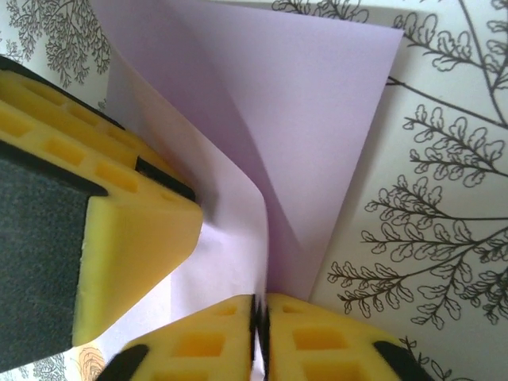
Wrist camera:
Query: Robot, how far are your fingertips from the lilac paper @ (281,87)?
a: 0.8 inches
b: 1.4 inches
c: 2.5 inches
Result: c
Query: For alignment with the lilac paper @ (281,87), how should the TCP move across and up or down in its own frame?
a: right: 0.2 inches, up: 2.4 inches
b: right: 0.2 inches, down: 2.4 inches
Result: a
